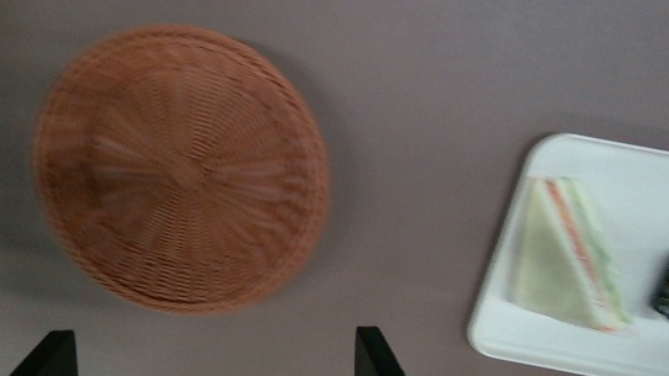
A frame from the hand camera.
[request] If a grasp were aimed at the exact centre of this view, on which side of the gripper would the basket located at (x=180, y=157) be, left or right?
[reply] Left
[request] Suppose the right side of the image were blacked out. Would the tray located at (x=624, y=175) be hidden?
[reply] Yes
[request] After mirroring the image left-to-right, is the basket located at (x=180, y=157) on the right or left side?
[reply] Right
